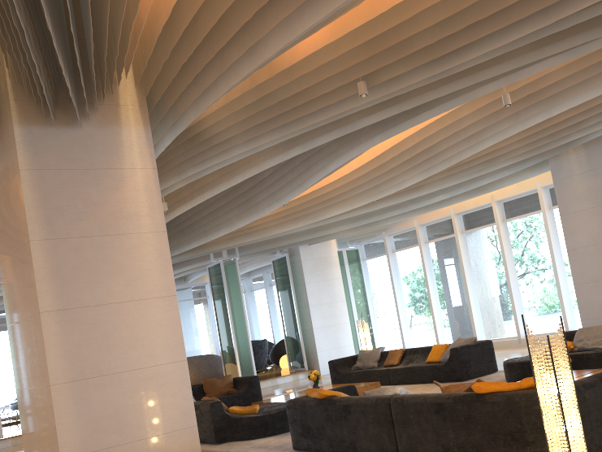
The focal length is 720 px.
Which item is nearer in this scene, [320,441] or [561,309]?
[320,441]

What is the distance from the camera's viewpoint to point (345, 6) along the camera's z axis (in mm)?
5480

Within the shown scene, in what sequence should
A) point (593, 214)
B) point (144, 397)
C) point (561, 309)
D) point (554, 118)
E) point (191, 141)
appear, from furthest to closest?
point (561, 309), point (593, 214), point (554, 118), point (191, 141), point (144, 397)

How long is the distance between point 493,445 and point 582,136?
269 inches

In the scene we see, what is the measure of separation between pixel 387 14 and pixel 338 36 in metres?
0.52

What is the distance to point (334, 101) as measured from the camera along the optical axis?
7.51 metres

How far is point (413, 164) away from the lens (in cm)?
1190

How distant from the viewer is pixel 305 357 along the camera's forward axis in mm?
19227

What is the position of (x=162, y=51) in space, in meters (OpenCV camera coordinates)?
(-1.19, -1.51, 6.45)

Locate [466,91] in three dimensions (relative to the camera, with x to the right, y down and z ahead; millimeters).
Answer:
(1831, -1484, 7915)

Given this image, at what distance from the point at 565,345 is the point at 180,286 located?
22024 millimetres

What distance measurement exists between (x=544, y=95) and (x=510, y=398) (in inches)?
193

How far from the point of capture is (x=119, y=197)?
272 inches

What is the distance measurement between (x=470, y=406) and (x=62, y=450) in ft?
11.2

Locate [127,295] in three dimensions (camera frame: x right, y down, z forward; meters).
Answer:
(-1.59, 0.64, 6.73)

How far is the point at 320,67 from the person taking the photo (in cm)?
728

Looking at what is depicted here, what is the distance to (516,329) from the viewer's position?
54.3 ft

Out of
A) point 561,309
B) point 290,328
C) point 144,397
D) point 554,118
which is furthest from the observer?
point 290,328

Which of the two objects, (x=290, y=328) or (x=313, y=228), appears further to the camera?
(x=290, y=328)

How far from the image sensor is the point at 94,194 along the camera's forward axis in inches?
267

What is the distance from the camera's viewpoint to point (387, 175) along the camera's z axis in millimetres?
12712

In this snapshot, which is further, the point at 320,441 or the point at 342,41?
the point at 320,441

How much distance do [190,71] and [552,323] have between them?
12102 mm
